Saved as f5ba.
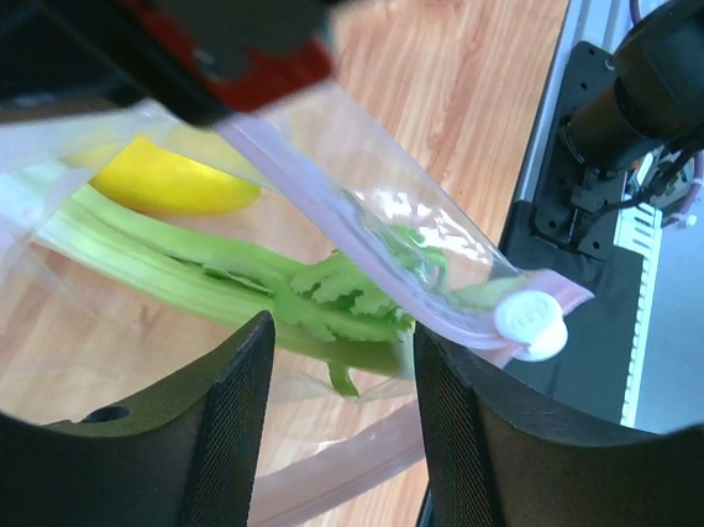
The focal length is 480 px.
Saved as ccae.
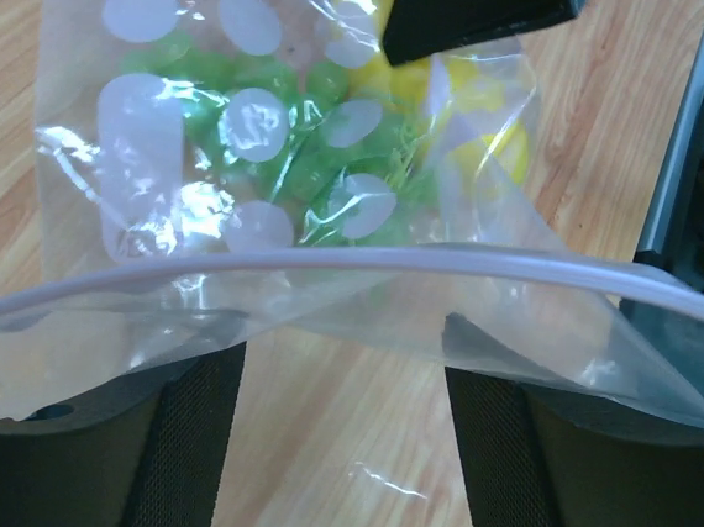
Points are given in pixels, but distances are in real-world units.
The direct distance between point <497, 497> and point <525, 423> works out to 26 mm.
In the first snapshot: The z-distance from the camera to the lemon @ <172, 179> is 265 mm.
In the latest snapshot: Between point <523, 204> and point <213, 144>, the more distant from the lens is point <523, 204>.
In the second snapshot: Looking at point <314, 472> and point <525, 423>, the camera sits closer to point <525, 423>.
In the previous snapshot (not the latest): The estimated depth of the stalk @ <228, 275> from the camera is 221 mm.
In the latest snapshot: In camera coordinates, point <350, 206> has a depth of 193 mm.
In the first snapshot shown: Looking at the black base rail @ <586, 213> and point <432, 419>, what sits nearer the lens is point <432, 419>.
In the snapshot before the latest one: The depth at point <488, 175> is 380 mm.
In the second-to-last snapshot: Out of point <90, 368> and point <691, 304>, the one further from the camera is point <691, 304>.
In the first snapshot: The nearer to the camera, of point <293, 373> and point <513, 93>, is point <293, 373>.
